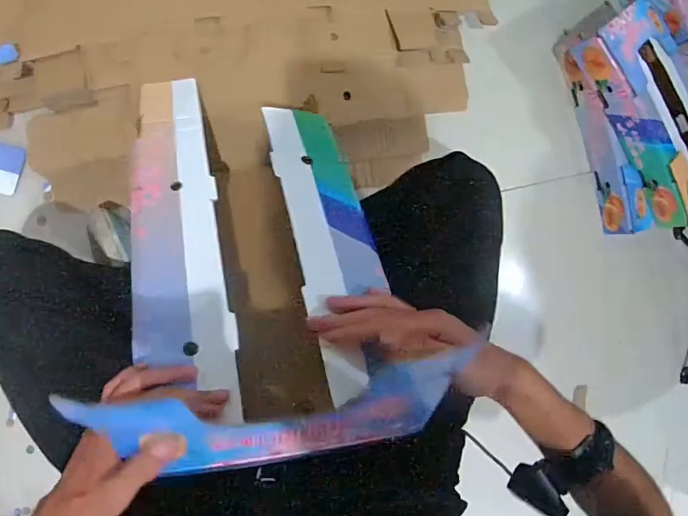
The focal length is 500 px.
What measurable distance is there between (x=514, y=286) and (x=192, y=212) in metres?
0.677

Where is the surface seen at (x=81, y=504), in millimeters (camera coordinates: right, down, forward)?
(-185, 190, 300)

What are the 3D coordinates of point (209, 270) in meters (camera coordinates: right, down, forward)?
(-0.132, 0.013, 0.476)

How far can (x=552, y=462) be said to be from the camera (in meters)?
0.397

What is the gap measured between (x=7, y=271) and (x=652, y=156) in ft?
3.545

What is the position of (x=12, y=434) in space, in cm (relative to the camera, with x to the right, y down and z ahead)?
(-53.9, 30.8, 65.8)

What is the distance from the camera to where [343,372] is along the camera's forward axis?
0.391m

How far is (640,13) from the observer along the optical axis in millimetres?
796

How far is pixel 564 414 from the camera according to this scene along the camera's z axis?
0.392m

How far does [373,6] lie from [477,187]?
34.3 centimetres

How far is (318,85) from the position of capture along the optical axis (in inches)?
27.93

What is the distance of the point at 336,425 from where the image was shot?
0.368 meters

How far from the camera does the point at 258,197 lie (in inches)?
25.85

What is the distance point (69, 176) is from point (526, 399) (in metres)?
0.690

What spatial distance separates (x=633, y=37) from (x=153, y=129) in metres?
0.886

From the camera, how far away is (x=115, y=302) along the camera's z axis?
535mm

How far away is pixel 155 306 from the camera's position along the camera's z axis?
0.448 metres

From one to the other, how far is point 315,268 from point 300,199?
87mm
